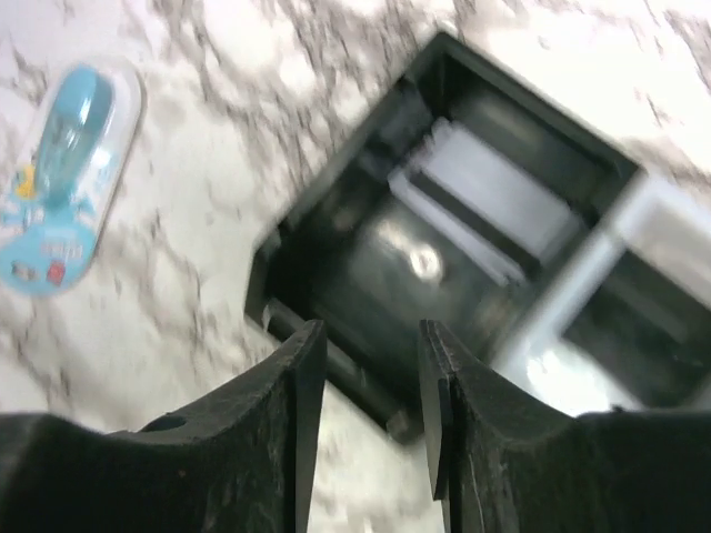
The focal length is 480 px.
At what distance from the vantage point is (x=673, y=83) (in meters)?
0.28

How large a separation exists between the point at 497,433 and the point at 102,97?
0.36m

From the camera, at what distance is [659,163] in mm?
276

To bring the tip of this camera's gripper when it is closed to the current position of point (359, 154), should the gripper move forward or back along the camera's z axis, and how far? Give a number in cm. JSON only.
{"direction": "forward", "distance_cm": 8.6}

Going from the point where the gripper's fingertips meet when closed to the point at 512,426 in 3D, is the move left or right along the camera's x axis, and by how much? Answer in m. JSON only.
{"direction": "right", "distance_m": 0.017}

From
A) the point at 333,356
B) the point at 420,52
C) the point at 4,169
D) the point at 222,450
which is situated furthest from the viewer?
the point at 4,169

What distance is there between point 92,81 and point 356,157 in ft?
0.69

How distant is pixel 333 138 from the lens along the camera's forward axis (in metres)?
0.31

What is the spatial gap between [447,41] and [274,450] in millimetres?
206

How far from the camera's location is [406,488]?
0.925 ft

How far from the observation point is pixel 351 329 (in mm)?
297

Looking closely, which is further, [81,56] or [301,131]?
[81,56]

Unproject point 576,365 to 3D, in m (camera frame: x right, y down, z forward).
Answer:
(0.129, 0.058, 0.272)

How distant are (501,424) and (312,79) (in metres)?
0.30

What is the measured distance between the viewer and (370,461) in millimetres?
287

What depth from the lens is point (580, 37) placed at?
0.962 ft

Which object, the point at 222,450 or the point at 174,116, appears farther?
the point at 174,116

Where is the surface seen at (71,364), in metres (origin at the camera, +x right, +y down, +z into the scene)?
(-0.184, 0.064, 0.328)

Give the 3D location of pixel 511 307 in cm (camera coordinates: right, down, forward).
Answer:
(9.1, 2.4, 27.3)

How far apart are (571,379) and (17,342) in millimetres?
357

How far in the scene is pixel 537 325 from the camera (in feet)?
0.67

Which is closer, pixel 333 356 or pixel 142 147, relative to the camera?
pixel 333 356

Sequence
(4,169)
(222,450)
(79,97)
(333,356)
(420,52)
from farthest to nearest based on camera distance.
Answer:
(4,169)
(79,97)
(333,356)
(420,52)
(222,450)

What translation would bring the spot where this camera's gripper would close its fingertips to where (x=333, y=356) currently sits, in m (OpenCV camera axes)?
(-0.017, 0.029, 0.109)

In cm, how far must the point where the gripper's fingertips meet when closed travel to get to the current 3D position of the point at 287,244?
10.0

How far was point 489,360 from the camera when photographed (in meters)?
0.21

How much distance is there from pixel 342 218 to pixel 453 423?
0.19m
